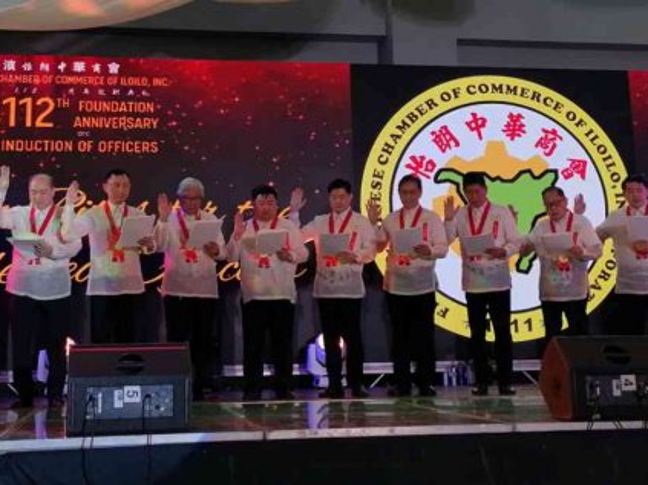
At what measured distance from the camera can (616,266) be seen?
20.5 ft

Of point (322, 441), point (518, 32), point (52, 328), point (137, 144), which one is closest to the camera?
point (322, 441)

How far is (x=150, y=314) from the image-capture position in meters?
6.27

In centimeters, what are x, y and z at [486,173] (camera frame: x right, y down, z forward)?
(128, -54, 687)

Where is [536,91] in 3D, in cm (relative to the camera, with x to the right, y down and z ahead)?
(172, -123, 707)

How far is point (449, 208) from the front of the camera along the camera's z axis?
5.62 m

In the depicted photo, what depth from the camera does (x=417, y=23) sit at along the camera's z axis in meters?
7.47

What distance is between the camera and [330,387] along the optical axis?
5.40 meters

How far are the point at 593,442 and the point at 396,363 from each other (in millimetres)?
2163

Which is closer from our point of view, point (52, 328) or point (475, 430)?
point (475, 430)

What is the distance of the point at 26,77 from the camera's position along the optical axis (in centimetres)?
630

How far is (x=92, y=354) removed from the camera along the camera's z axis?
3432mm

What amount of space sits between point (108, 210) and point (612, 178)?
158 inches

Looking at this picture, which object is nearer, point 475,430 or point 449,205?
point 475,430

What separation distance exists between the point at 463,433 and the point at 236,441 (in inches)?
33.4

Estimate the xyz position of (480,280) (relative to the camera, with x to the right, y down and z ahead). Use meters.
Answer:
(0.98, 0.24, 5.45)

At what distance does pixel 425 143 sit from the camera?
269 inches

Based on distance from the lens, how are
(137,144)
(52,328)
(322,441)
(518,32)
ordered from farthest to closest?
(518,32), (137,144), (52,328), (322,441)

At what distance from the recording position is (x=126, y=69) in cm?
643

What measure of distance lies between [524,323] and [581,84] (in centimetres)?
201

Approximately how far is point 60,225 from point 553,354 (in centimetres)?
299

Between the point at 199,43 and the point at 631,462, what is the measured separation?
5253 mm
